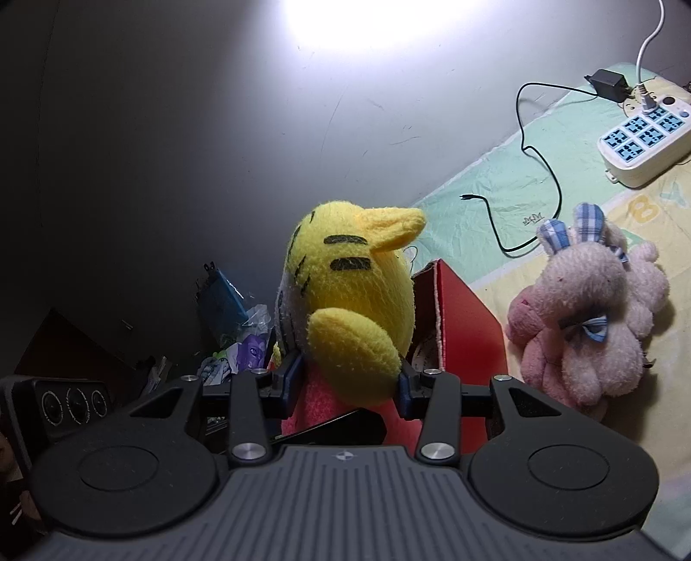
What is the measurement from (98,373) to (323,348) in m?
2.723

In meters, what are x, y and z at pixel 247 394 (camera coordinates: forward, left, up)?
(0.082, 0.027, -0.032)

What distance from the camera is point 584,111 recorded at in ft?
1.281

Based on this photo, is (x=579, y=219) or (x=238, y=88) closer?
(x=579, y=219)

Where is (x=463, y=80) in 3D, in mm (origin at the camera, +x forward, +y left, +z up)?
(499, -222, 378)

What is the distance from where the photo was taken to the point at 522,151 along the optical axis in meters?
0.490

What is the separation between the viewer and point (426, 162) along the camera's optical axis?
63.9 cm

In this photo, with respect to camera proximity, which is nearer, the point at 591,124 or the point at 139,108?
the point at 591,124

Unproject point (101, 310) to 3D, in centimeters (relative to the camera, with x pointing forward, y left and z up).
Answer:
(149.0, 144.4, -18.7)

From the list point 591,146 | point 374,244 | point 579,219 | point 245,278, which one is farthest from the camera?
point 245,278

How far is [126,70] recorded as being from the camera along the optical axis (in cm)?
55.3

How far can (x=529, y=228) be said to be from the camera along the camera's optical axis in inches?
15.34

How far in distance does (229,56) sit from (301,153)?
28.6 cm

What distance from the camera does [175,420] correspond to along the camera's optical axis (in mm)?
62

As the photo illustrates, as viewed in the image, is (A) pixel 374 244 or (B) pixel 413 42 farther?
(B) pixel 413 42

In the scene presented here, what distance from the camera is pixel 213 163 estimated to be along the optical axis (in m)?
0.735

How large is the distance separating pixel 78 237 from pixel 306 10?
1331 mm

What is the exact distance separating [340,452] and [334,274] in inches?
2.84

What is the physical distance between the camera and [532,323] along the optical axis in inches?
10.26

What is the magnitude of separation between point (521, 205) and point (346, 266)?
1.372 ft

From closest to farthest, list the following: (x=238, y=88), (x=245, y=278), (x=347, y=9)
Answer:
(x=347, y=9) → (x=238, y=88) → (x=245, y=278)

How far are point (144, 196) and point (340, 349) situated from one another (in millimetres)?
1016

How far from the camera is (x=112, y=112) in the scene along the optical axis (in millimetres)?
641
